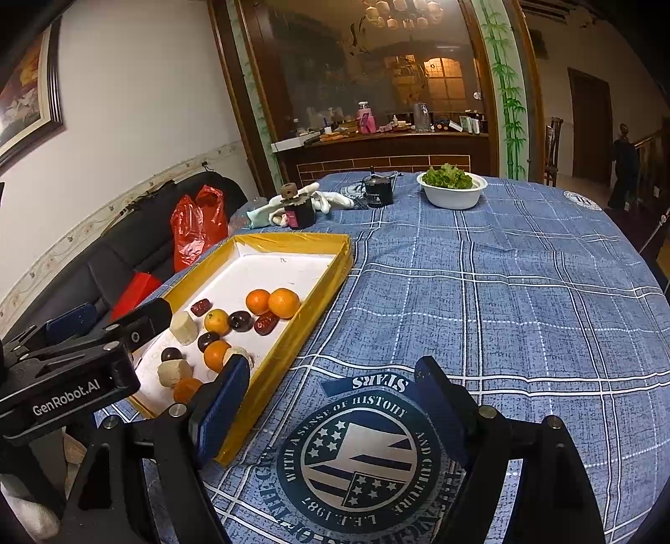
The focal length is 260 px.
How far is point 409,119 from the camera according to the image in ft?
3.704

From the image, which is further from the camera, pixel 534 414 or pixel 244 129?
pixel 244 129

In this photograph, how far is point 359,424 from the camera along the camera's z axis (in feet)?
0.591

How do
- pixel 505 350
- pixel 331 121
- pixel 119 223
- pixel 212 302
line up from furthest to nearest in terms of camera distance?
pixel 331 121, pixel 119 223, pixel 212 302, pixel 505 350

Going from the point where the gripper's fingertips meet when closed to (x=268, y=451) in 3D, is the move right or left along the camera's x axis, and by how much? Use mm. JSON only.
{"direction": "left", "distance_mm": 50}

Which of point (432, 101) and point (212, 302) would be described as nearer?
point (212, 302)

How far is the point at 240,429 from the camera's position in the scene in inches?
6.85

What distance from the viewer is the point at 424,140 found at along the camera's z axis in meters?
1.016

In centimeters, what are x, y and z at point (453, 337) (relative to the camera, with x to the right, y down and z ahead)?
(12.1, 4.8, 23.1)

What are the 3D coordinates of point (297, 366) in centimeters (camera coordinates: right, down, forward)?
(-3.3, 7.5, 24.2)

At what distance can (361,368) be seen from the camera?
0.753 feet

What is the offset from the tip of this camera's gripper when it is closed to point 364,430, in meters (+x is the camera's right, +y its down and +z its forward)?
(0.025, 0.073, 0.047)

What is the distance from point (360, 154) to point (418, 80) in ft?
1.803

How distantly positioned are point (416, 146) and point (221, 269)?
108.4 centimetres

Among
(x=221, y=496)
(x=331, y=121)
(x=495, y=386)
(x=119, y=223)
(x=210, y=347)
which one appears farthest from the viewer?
(x=331, y=121)

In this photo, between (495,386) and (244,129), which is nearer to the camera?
(495,386)

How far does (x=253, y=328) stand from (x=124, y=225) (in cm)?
120.5

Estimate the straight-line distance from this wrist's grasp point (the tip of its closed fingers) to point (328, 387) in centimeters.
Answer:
10.3

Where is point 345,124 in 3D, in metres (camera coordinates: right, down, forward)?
(0.083, -0.936, 1.251)

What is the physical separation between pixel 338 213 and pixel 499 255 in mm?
322

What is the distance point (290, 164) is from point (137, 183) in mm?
948

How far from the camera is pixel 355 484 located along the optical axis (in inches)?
5.65

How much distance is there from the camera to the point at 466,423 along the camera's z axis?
6.7cm

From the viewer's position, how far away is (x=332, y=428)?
0.588 feet

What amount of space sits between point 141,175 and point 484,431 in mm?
1695

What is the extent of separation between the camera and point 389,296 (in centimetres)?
30.0

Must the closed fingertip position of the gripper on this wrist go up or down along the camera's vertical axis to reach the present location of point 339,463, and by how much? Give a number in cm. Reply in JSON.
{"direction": "down", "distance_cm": 9.2}
